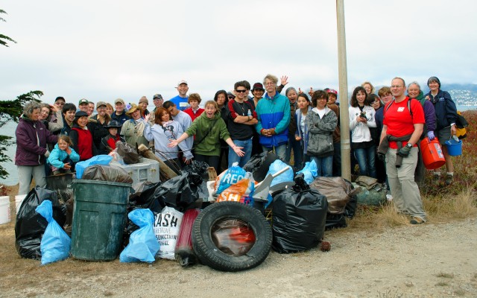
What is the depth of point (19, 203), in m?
6.719
